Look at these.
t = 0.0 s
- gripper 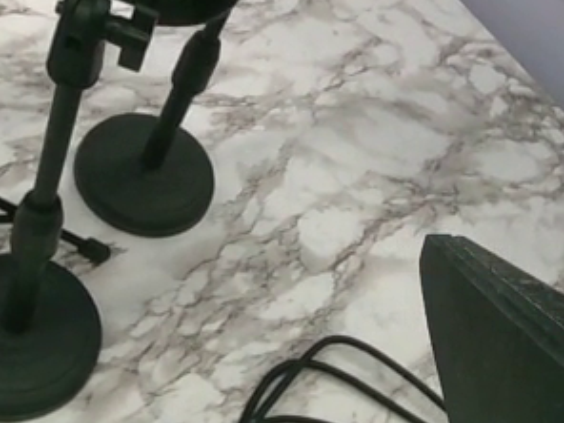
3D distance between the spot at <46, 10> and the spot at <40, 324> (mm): 316
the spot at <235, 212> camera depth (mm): 594
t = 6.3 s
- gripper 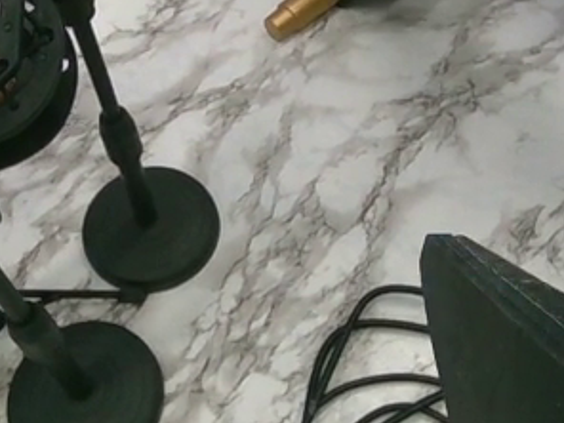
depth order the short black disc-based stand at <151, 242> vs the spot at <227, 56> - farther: spot at <227, 56>
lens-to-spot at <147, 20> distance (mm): 725
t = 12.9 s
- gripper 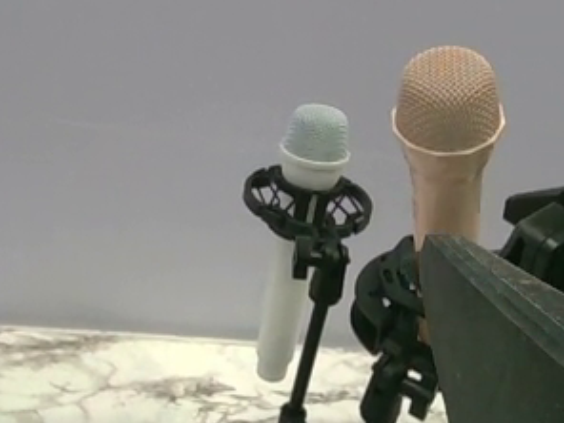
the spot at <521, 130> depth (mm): 787
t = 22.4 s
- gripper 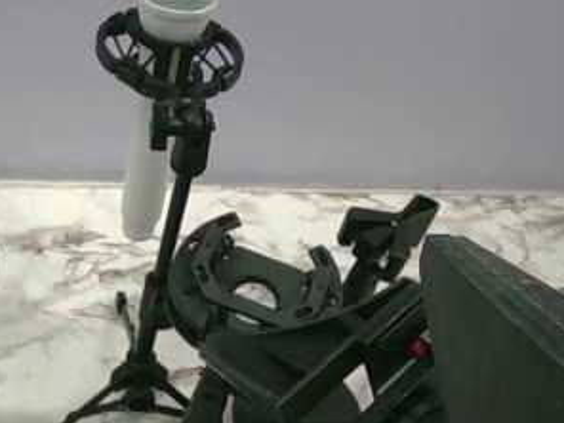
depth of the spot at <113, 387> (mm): 547
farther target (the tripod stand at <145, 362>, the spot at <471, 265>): tripod stand at <145, 362>
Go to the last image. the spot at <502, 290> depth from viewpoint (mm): 112
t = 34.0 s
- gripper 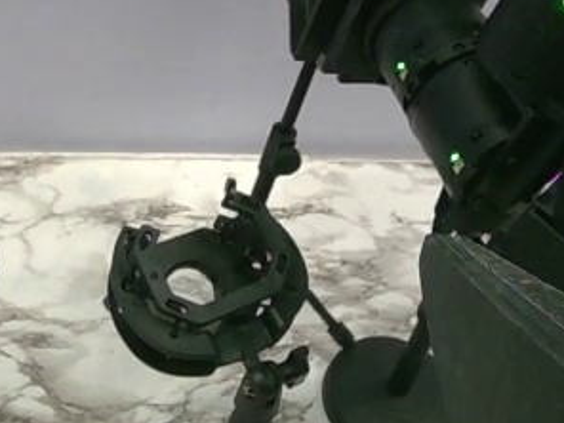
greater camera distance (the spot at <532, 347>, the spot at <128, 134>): spot at <128, 134>
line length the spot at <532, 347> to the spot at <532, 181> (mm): 231
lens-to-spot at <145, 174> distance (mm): 738
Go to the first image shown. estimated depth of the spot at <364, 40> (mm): 793
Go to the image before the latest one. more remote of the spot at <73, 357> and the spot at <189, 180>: spot at <73, 357>
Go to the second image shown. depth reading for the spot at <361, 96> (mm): 670
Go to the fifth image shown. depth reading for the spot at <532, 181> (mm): 315
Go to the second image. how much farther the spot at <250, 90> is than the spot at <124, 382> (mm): 152
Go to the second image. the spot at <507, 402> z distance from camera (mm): 107
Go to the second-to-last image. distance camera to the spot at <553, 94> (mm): 897
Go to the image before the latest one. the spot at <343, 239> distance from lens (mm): 501
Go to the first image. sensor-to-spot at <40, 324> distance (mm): 462
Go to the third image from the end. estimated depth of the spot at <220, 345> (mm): 841
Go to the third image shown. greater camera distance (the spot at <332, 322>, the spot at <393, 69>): spot at <332, 322>
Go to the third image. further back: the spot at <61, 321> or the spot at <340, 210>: spot at <61, 321>
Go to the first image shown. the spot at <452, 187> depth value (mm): 709
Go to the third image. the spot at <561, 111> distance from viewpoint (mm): 784
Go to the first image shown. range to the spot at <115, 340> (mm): 494
